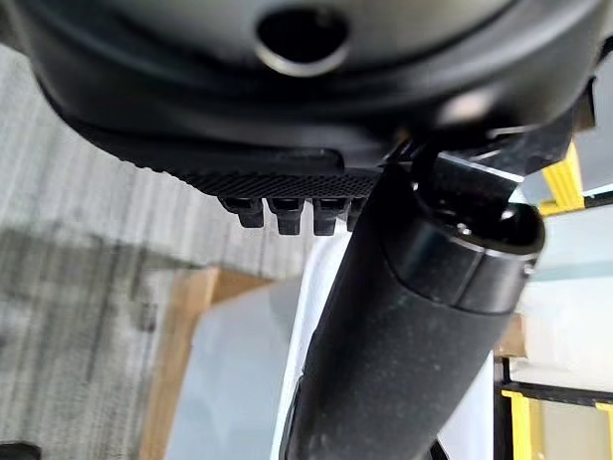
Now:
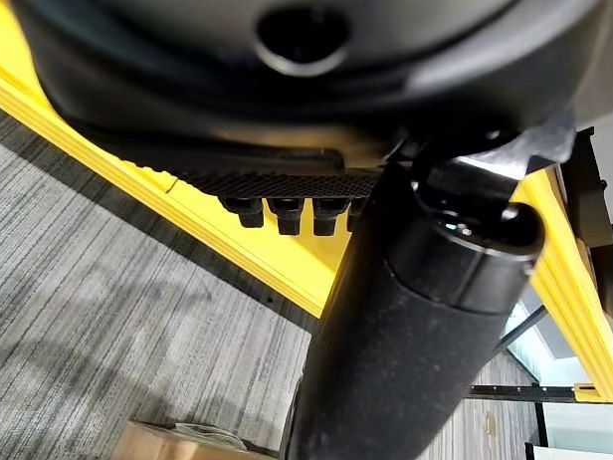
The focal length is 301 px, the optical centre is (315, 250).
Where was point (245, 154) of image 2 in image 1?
on the gripper
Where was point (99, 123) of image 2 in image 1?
on the gripper
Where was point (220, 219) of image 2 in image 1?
hidden
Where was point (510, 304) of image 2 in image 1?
on the gripper
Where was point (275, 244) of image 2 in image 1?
hidden
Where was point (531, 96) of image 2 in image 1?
on the gripper
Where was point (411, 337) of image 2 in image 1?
on the gripper
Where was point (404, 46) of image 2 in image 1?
on the gripper
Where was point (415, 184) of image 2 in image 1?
on the gripper
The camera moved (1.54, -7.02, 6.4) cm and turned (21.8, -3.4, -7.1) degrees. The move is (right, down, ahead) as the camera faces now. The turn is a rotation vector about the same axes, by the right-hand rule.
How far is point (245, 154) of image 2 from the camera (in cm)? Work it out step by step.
In image 1: it moves with the camera, so can't triangulate
Depth ≈ 6.6 cm
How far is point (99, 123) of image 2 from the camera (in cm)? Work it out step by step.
In image 1: it moves with the camera, so can't triangulate
Depth ≈ 5.8 cm
